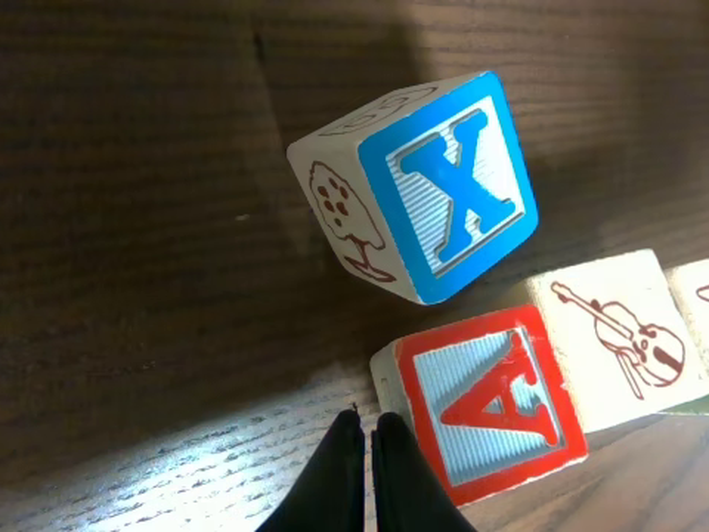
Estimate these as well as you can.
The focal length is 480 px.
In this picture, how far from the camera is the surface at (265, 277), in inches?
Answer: 3.8in
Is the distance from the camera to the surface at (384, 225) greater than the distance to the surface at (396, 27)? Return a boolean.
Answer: False
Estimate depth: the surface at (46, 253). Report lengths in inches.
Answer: 3.1in
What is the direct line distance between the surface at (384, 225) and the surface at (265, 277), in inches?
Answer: 1.3in
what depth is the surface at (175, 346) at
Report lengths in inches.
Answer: 3.6in
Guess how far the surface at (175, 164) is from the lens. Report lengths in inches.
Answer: 3.4in
